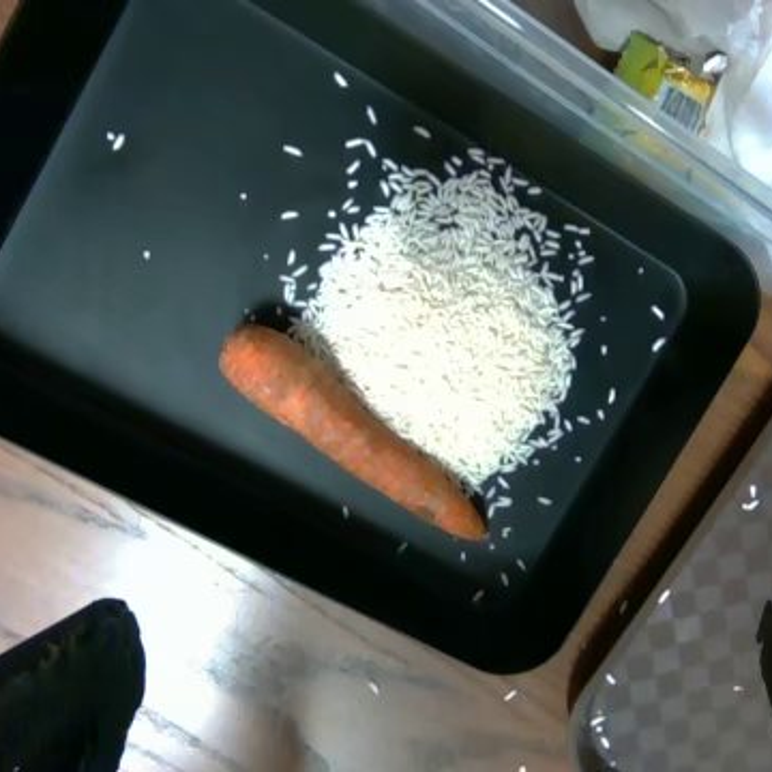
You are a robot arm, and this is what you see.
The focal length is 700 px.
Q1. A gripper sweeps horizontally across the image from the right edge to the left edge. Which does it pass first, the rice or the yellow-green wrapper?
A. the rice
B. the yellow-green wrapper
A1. B. the yellow-green wrapper

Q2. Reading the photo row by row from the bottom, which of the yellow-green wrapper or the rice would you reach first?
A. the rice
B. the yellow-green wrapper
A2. A. the rice

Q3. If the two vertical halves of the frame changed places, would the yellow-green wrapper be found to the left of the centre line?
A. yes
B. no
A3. A. yes

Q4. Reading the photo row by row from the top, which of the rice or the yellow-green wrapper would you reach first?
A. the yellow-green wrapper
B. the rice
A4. A. the yellow-green wrapper

